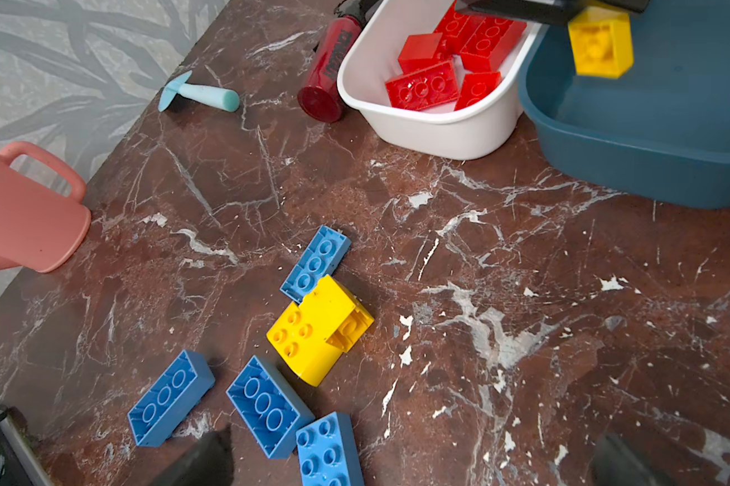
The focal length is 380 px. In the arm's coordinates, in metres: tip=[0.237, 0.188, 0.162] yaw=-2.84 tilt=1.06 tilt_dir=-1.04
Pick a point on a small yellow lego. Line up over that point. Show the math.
Small yellow lego: pixel (600, 43)
Going straight down, the gripper lands at: (503, 467)
Error right in the picture ≈ 0.104 m
Error up in the picture ≈ 0.216 m
Picture right, in the arm's axes = (cos(yaw), sin(yaw)) = (cos(-2.84), sin(-2.84)) = (-0.955, -0.297)
Picture up, in the arm's axes = (-sin(yaw), cos(yaw)) = (0.297, -0.955)
Move = error right · picture right + error up · picture up = 0.104 · (-0.955, -0.297) + 0.216 · (0.297, -0.955) = (-0.035, -0.237) m
New position = tip + move = (0.237, 0.188) + (-0.035, -0.237) = (0.202, -0.049) m
Length of the move = √((-0.035)² + (-0.237)²) = 0.240 m
Lined up before the move (within 0.02 m)? 0.240 ≥ 0.02, so no
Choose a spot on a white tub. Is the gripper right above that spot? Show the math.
White tub: pixel (436, 135)
Going straight down, the gripper lands at: (503, 467)
Error right in the picture ≈ -0.014 m
Error up in the picture ≈ 0.205 m
Picture right, in the arm's axes = (cos(yaw), sin(yaw)) = (cos(-2.84), sin(-2.84)) = (-0.955, -0.297)
Picture up, in the arm's axes = (-sin(yaw), cos(yaw)) = (0.297, -0.955)
Move = error right · picture right + error up · picture up = -0.014 · (-0.955, -0.297) + 0.205 · (0.297, -0.955) = (0.074, -0.192) m
New position = tip + move = (0.237, 0.188) + (0.074, -0.192) = (0.311, -0.004) m
Length of the move = √(0.074² + (-0.192)²) = 0.206 m
Lined up (within 0.02 m)? 0.206 ≥ 0.02, so no
